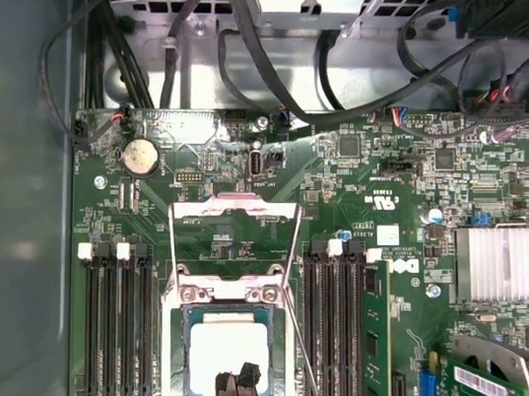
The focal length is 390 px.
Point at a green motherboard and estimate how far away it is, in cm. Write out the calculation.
Position in the image: (219, 222)
Edge pixels: (72, 278), (457, 286)
Size in the image = sqrt((457 - 72)**2 + (286 - 278)**2) = 385 px
Real size ~ 22.7 cm
Distance = focal length * real size / size in the image = 390 * 22.7 / 385 = 23.0 cm
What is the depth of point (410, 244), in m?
0.231
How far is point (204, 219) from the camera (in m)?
0.230
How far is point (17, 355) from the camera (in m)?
0.166
